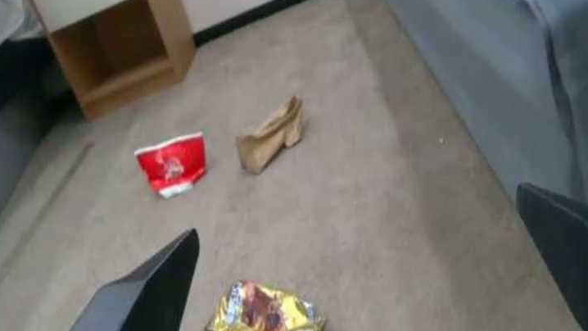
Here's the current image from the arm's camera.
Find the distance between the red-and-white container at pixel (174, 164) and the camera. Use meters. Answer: 0.939 meters
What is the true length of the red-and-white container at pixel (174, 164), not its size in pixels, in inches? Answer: 5.6 inches
